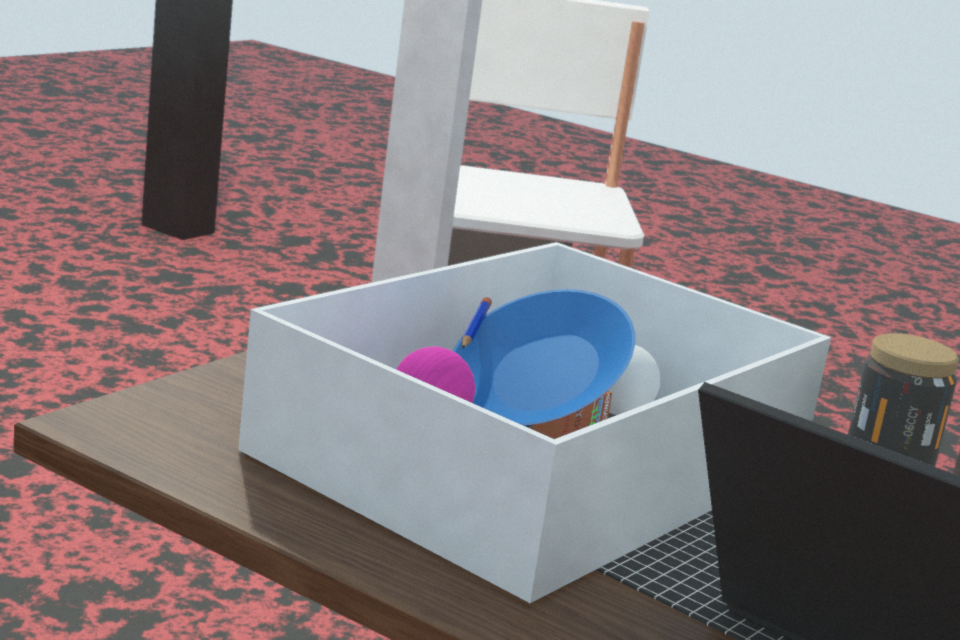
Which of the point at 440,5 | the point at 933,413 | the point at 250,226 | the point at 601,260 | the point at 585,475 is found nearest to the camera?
the point at 585,475

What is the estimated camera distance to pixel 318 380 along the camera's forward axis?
113.3 centimetres

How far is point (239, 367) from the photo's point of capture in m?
1.379

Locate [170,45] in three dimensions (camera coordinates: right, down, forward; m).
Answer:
(-0.809, -0.717, 3.926)

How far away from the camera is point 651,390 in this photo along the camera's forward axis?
1353mm

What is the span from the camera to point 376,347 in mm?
1294

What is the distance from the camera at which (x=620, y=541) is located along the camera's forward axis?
3.648 feet

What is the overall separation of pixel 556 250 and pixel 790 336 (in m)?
0.260

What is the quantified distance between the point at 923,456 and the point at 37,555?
5.118 ft

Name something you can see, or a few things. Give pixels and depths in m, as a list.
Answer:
- pencil (476, 321): 1.298 m

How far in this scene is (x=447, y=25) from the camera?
8.697 ft

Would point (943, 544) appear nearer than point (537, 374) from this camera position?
Yes

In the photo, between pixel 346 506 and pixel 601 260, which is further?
pixel 601 260

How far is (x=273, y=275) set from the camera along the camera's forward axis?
3867 millimetres

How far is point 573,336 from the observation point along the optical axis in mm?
1298

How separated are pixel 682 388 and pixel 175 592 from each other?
1.192 m

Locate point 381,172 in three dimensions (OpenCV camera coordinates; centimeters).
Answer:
(-33.2, -49.8, 506.9)

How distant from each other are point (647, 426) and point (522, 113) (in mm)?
5393
